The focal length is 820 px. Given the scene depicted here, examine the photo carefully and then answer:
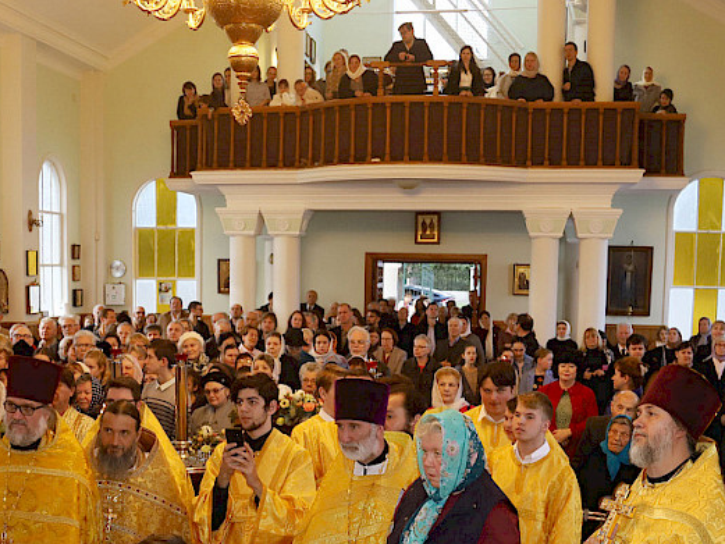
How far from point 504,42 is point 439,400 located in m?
13.8

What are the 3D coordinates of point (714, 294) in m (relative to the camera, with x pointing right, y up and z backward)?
(7.07, -0.45, -16.47)

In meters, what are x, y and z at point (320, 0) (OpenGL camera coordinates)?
(-0.39, 2.50, -7.53)

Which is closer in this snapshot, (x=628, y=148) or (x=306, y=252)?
(x=628, y=148)

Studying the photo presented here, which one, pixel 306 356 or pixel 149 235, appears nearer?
pixel 306 356

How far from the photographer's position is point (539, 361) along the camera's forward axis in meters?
8.37

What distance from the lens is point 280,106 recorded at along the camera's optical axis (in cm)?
1349

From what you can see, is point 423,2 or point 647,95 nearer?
point 647,95

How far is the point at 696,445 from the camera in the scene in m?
2.90

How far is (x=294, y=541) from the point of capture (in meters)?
3.93

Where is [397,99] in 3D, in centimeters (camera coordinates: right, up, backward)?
(52, 260, -1233)

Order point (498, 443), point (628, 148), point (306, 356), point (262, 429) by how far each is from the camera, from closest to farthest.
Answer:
1. point (262, 429)
2. point (498, 443)
3. point (306, 356)
4. point (628, 148)

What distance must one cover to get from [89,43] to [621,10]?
36.6 feet

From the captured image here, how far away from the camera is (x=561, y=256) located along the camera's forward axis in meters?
16.6

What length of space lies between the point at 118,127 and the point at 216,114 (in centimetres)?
567

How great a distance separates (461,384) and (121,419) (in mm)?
3139

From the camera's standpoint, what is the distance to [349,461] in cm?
391

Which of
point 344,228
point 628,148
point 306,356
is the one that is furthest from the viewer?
point 344,228

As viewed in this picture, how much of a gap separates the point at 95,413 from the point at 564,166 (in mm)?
8549

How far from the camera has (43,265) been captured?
17.5 meters

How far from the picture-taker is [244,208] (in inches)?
558

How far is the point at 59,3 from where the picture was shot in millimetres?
15768

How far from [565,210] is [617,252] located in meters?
4.00
